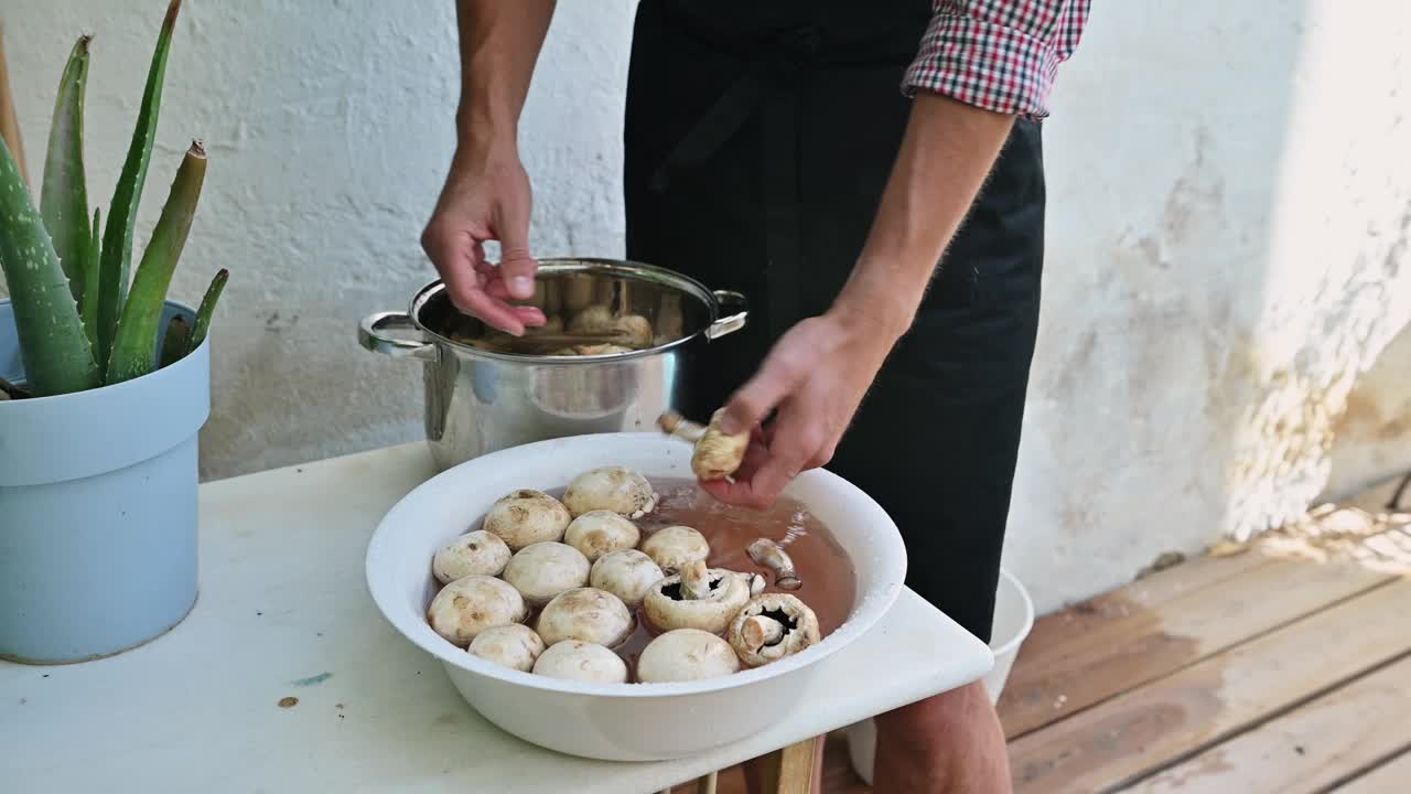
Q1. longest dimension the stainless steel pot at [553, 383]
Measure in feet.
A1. 1.1 feet, roughly.

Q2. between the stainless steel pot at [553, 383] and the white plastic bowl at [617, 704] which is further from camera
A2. The farther one is the stainless steel pot.

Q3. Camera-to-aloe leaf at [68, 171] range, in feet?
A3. It's 4.3 feet away.

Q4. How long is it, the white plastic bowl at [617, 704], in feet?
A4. Approximately 1.1 feet.

